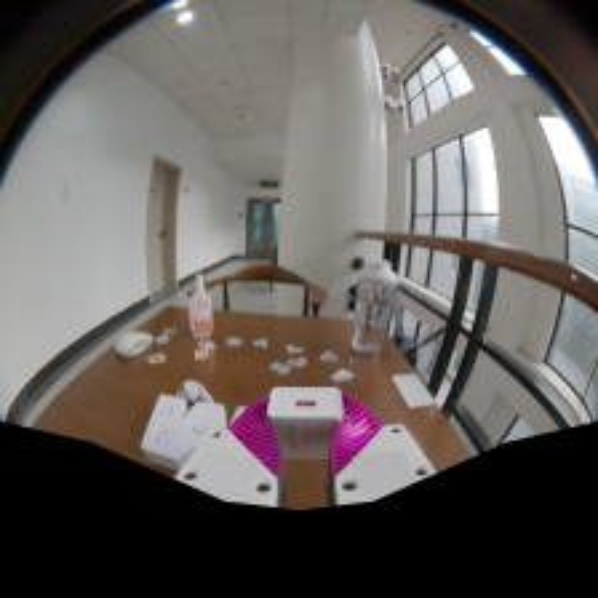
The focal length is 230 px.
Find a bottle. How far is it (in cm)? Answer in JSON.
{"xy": [377, 286], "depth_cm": 44.4}
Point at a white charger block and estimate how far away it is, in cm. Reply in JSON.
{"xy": [303, 420], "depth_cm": 10.8}
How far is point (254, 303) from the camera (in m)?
3.33
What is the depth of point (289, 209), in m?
1.64
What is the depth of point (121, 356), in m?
0.39
